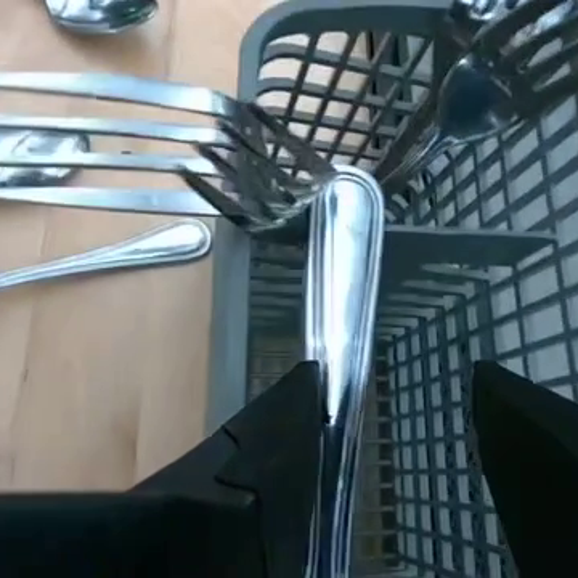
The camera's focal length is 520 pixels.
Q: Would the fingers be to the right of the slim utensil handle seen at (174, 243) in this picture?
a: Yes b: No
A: a
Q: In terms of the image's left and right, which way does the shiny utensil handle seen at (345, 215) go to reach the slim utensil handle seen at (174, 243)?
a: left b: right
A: a
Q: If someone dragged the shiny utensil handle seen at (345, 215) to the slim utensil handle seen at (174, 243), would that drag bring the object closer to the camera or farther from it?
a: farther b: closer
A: a
